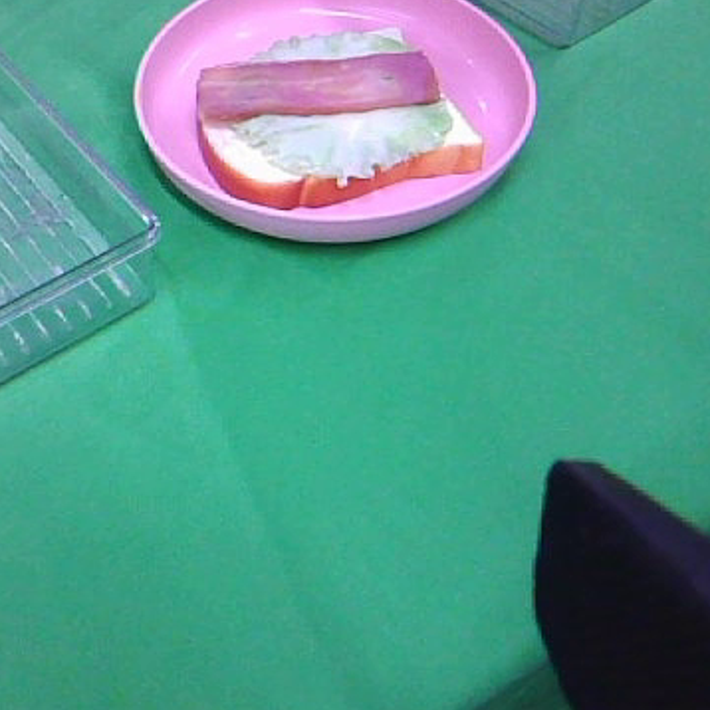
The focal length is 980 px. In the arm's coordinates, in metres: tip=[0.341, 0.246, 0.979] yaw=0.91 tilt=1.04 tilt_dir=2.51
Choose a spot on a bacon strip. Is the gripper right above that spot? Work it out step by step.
Bacon strip: at (352, 84)
Going straight down, the gripper lands: below the picture
Offset right in the picture: about 0.058 m
Offset up in the picture: about 0.349 m
Picture right, in the arm's axes = (cos(yaw), sin(yaw)) = (cos(0.91), sin(0.91)) = (0.614, 0.790)
Picture up, in the arm's axes = (-sin(yaw), cos(yaw)) = (-0.790, 0.614)
Move = offset right * picture right + offset up * picture up = 0.058 * (0.614, 0.790) + 0.349 * (-0.790, 0.614) = (-0.240, 0.260) m
New position = tip + move = (0.341, 0.246) + (-0.240, 0.260) = (0.101, 0.506) m
Distance to move = sqrt((-0.240)^2 + 0.260^2) = 0.354 m
Lined up (within 0.02 m)? 0.354 >= 0.02, so no
